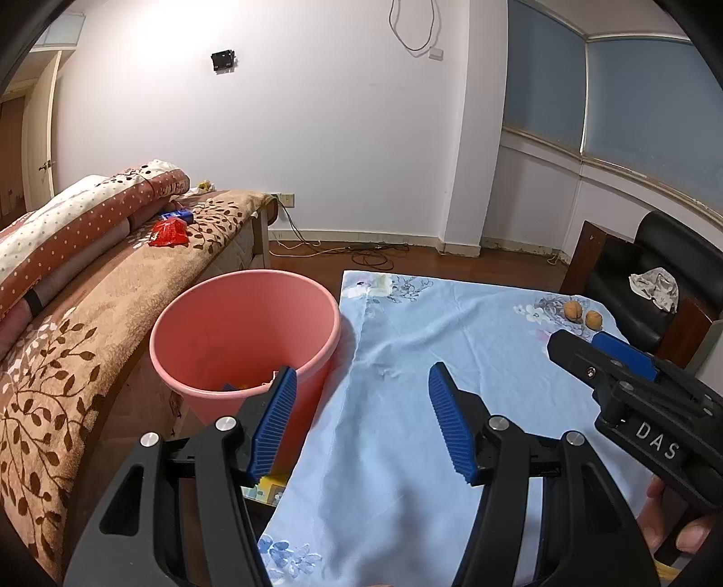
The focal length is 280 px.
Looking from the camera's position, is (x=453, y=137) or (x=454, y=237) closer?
(x=453, y=137)

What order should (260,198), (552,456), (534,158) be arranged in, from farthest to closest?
(534,158)
(260,198)
(552,456)

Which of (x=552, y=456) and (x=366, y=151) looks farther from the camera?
(x=366, y=151)

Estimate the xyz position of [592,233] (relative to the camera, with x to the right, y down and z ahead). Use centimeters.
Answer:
(117.7, -32.7, 103.4)

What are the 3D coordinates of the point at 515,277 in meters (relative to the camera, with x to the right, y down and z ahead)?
(1.041, -0.133, 1.688)

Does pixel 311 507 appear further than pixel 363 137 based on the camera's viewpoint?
No

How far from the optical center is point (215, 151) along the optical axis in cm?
145.5

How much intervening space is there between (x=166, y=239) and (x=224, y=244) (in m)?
0.16

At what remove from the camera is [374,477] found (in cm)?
18.9

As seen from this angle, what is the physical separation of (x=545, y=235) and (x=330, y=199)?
72.25 inches

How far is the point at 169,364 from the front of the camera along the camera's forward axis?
0.858 ft

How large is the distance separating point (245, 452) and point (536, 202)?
2.44m

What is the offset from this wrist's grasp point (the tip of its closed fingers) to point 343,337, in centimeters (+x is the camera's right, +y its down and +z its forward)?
(-2.2, 1.2, 19.5)

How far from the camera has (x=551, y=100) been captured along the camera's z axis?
1.35 metres

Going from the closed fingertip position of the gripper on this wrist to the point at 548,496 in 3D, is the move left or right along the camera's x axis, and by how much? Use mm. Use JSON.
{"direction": "right", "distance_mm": 56}

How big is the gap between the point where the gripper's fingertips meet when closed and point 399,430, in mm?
138

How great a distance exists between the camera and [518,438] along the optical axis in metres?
0.07

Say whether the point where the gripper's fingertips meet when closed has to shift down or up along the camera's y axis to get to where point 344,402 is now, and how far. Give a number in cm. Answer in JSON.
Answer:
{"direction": "down", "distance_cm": 6.1}

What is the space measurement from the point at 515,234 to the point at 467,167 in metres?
0.83

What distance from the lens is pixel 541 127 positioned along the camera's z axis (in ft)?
4.90

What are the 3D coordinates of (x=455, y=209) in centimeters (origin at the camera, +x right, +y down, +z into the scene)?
(60.4, -57.1, 167.8)

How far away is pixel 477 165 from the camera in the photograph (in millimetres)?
1505

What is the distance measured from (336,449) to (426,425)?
0.294ft

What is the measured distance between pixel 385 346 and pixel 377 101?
1.63m

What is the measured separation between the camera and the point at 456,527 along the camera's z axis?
150mm

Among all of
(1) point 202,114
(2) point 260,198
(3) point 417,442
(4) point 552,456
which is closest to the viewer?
(4) point 552,456

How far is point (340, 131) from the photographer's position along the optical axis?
1.48m
